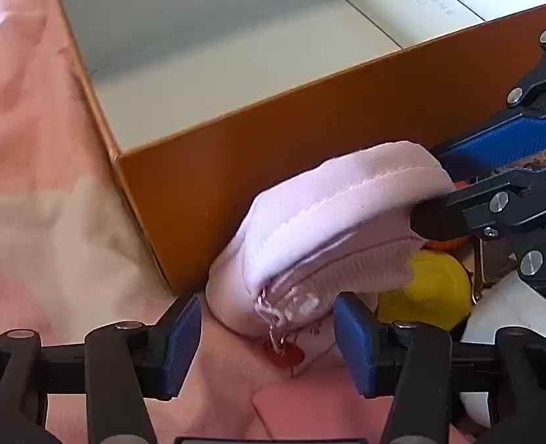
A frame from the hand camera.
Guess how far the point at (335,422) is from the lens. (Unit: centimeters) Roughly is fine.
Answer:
Maybe 21 centimeters.
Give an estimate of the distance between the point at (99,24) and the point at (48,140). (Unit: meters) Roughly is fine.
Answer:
Best guess: 0.10 meters.
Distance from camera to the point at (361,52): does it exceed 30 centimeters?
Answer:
yes
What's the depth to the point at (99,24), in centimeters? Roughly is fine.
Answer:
The depth is 33 centimeters.
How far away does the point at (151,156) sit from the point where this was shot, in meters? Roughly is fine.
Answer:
About 0.17 meters.
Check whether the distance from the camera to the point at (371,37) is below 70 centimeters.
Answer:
yes
